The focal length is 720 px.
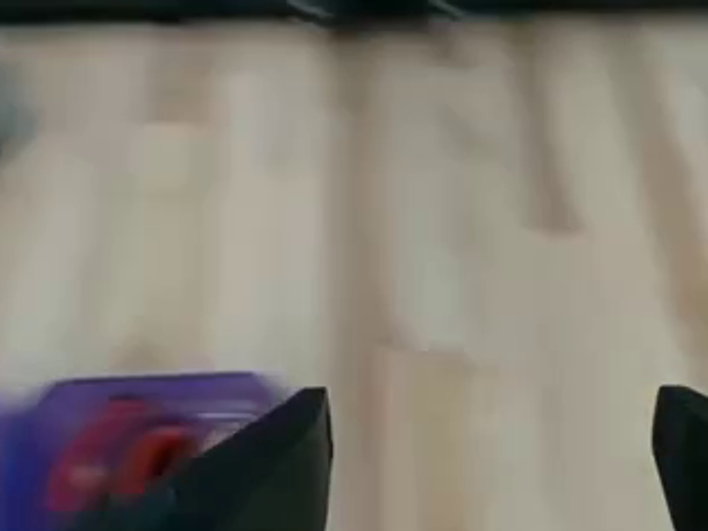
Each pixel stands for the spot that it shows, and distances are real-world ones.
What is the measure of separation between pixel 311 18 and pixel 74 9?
0.18 metres

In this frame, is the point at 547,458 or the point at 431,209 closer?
the point at 547,458

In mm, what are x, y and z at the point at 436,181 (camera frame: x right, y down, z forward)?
(57, -57, 494)

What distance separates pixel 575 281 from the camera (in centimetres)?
44.8

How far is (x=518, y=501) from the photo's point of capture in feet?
1.25

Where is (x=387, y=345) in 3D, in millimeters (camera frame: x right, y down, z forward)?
(21, 48, 433)

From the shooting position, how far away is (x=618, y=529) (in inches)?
14.48

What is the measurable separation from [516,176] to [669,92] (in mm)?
147

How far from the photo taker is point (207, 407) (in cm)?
40.7

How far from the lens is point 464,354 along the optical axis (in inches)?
16.79

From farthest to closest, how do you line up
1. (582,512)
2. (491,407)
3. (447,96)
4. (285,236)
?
(447,96) > (285,236) > (491,407) > (582,512)

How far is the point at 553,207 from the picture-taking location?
47.7 cm

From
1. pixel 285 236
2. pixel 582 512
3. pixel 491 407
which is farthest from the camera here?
pixel 285 236

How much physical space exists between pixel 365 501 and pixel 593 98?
335mm

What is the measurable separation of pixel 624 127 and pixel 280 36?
271 mm

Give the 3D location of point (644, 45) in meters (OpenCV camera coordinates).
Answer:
(0.229, -0.173, 0.550)

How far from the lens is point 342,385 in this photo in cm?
42.1

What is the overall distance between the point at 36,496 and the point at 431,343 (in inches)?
8.83

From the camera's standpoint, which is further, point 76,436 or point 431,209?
point 431,209

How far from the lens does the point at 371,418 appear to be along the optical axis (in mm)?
410

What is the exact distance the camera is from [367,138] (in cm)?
51.7

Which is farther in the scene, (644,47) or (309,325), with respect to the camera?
(644,47)

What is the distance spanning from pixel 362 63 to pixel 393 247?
16.7 cm
